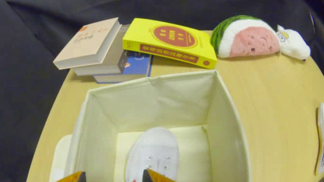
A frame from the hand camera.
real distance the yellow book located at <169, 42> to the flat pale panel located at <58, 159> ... 454 millimeters.
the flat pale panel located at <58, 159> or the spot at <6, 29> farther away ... The spot at <6, 29>.
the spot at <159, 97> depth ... 249 millimeters.
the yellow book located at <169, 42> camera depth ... 413 millimeters.
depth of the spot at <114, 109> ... 260 millimeters.
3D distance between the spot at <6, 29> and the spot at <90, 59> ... 576 millimeters.
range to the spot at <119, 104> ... 255 millimeters.
